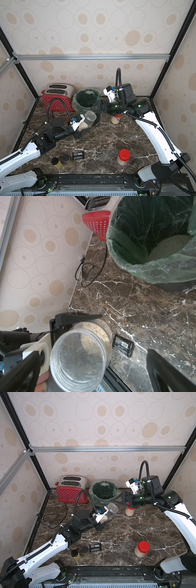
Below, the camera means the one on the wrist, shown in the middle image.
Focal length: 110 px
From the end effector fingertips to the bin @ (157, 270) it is 15.7 cm.
